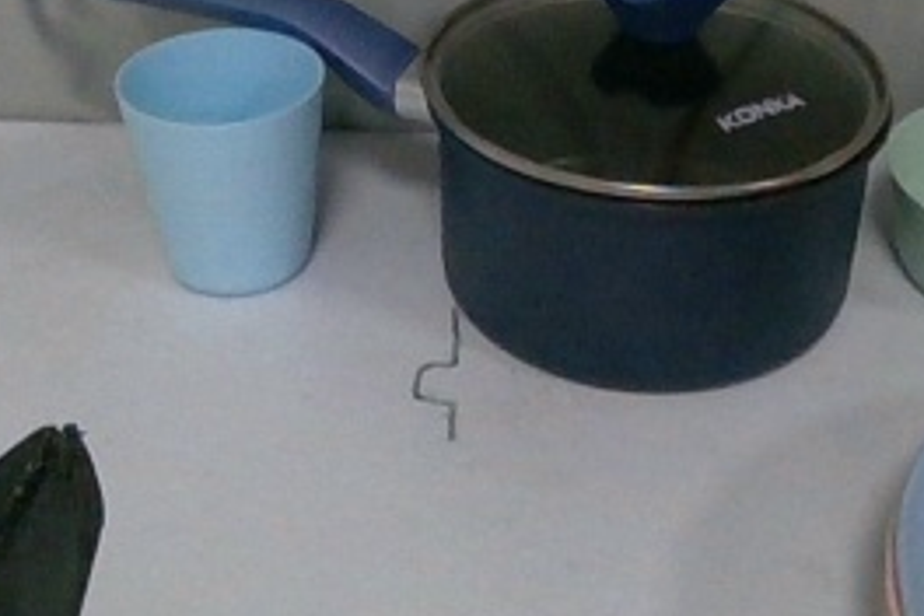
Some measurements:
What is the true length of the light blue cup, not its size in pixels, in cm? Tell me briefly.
About 10.3 cm, I think.
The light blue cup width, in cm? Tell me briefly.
About 6.5 cm, judging by the image.
